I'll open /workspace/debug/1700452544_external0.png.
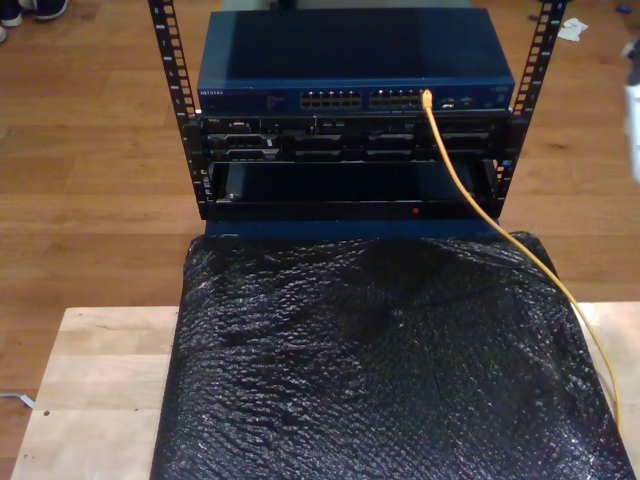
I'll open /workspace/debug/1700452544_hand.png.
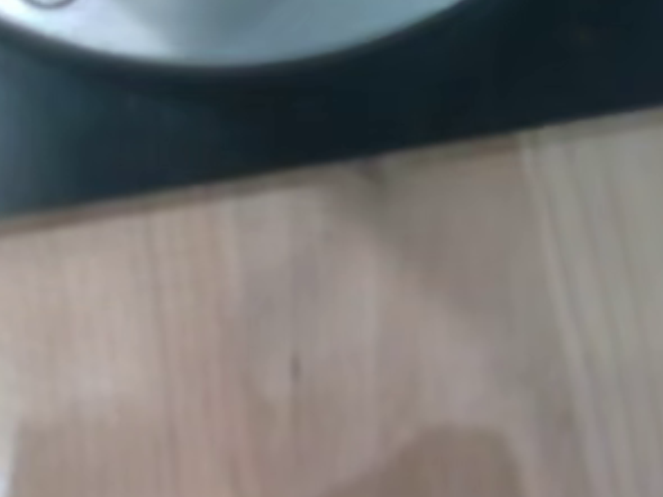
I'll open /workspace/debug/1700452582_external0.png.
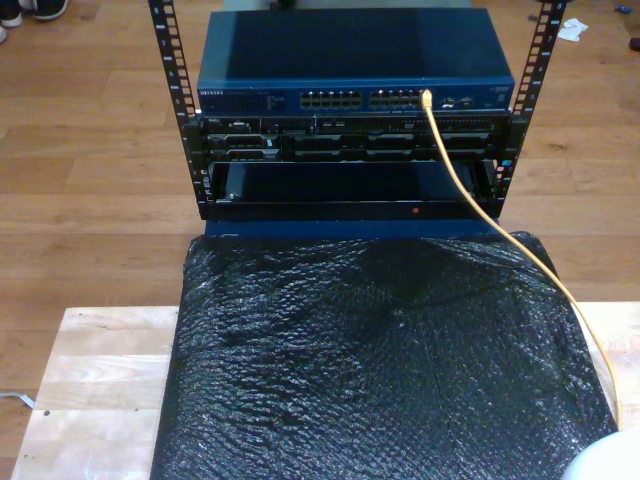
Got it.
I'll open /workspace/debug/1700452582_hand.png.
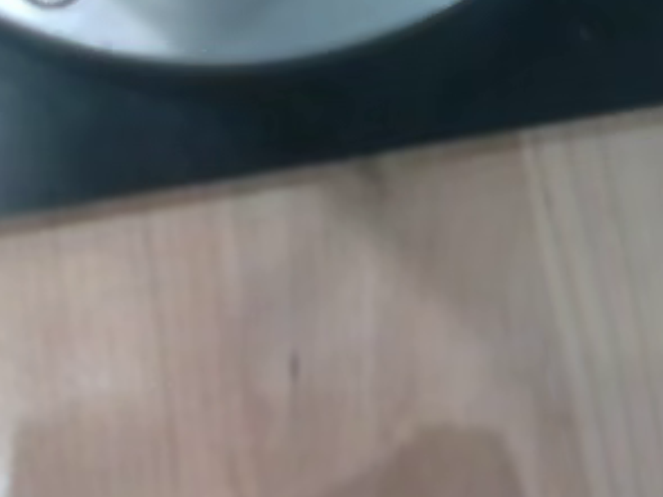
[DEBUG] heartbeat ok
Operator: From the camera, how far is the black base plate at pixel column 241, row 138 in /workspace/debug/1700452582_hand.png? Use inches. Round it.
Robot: 7 inches
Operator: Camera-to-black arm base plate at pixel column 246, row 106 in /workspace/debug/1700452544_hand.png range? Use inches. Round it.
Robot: 6 inches
